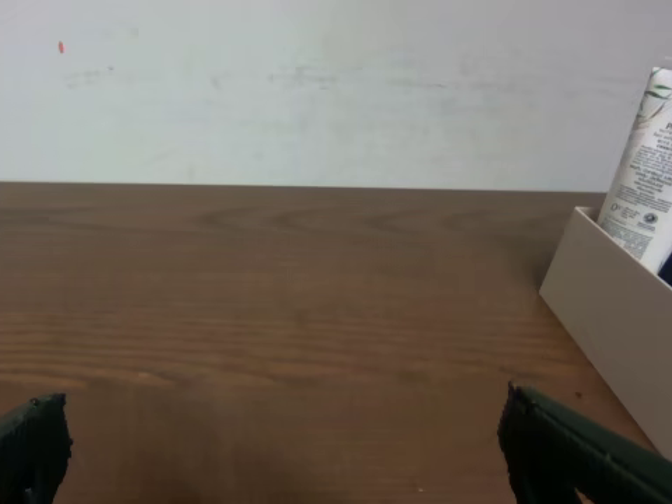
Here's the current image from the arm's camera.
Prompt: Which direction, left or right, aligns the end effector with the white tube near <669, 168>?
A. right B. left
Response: A.

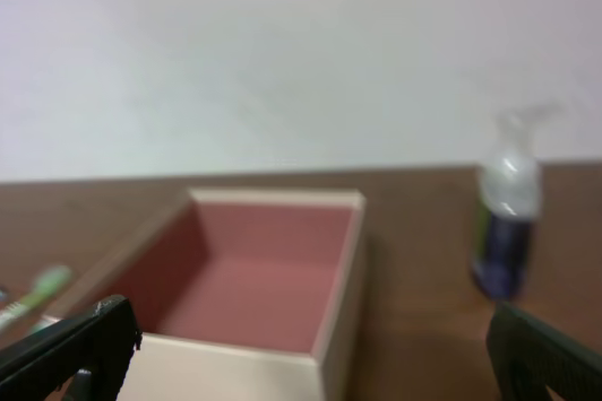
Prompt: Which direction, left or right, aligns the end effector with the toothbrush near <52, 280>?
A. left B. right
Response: A.

